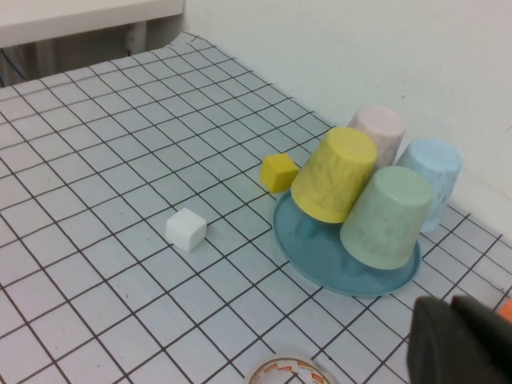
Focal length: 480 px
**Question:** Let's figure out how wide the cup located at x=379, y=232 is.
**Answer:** Around 6.4 centimetres.

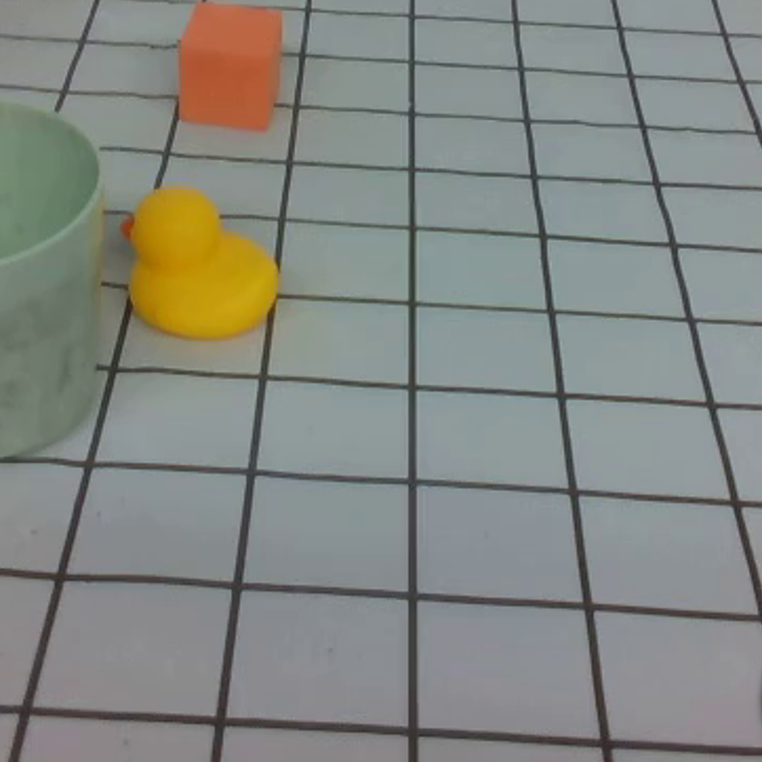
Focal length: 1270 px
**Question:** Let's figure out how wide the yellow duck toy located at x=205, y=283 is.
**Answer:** Around 5.2 centimetres.

